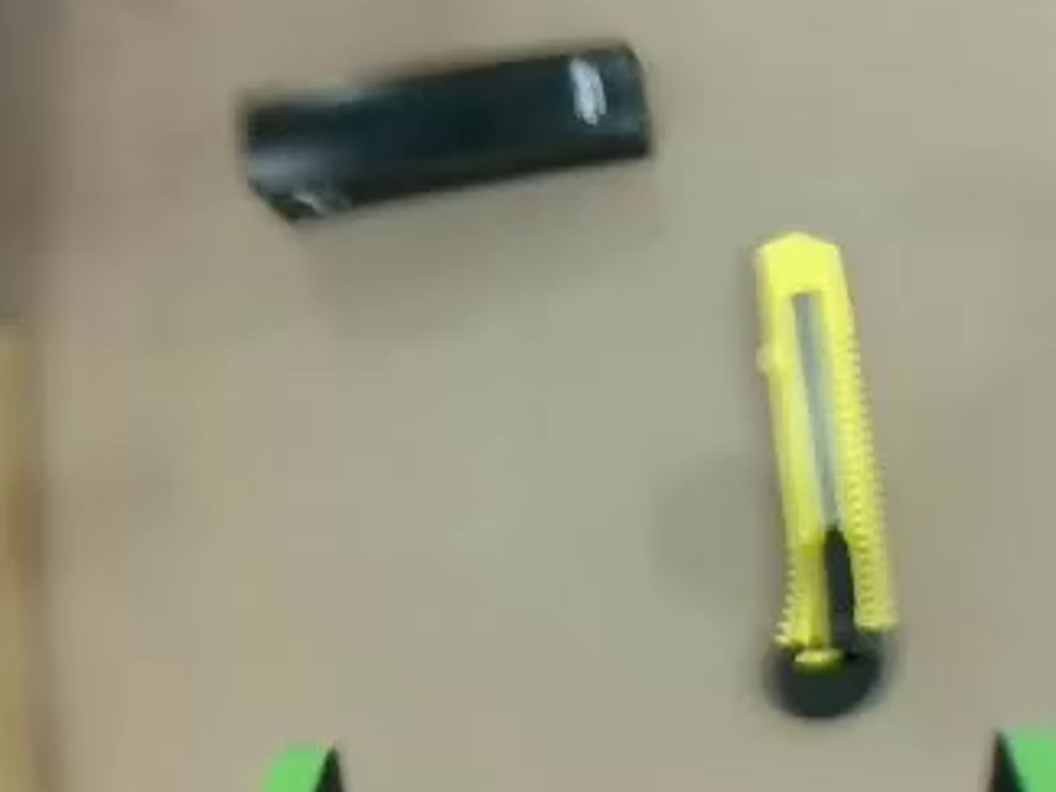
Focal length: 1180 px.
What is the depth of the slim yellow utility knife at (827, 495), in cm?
36.3
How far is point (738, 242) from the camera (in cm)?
35.9
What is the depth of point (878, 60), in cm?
35.3
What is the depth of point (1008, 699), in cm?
36.1
